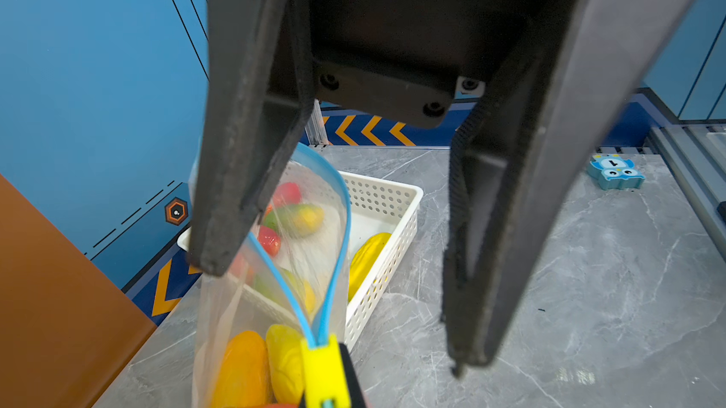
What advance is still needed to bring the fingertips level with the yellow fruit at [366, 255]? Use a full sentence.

The approach depth from the fingertips to the yellow fruit at [366, 255] is about 268 mm.

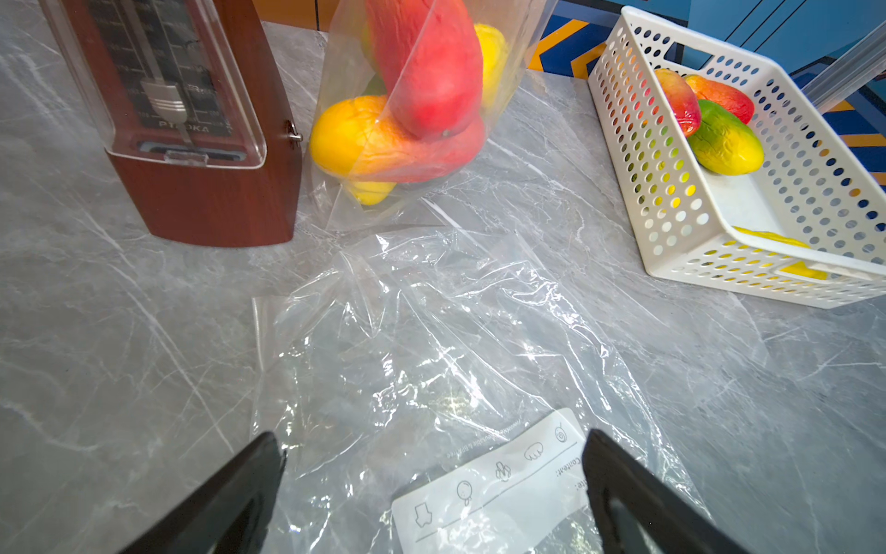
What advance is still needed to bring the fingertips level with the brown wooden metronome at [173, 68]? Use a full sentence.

The approach depth from the fingertips to the brown wooden metronome at [173, 68] is about 106 mm.

